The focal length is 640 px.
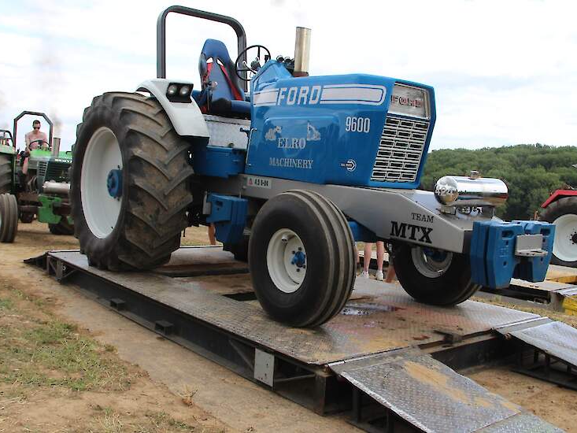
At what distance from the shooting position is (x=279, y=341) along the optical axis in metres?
3.96

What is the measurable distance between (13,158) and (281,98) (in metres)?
8.03

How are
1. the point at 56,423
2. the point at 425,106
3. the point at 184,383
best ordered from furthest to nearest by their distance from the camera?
the point at 425,106, the point at 184,383, the point at 56,423

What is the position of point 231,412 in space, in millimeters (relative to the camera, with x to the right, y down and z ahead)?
(-313, 1083, 3504)

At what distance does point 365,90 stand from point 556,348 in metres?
2.30

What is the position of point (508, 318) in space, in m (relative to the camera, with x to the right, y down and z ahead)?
(1.76, 0.82, 5.08)

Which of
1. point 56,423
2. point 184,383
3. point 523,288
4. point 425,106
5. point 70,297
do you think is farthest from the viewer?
point 523,288

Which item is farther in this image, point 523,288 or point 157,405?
point 523,288

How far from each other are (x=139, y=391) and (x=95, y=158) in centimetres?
364

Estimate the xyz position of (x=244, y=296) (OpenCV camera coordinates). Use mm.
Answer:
(-388, 704, 5594)

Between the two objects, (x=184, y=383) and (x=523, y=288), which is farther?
(x=523, y=288)

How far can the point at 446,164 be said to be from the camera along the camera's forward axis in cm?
1917

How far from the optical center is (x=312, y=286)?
4055 millimetres

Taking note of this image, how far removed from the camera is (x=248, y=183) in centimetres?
563

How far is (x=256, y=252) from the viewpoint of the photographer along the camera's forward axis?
4578 mm

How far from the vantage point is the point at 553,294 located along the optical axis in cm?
726

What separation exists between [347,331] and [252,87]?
102 inches

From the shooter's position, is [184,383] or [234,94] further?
[234,94]

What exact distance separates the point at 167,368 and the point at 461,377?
187 cm

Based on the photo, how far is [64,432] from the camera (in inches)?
119

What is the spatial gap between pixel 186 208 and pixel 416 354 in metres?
2.65

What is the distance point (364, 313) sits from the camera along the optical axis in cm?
496

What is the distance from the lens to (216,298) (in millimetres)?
5059
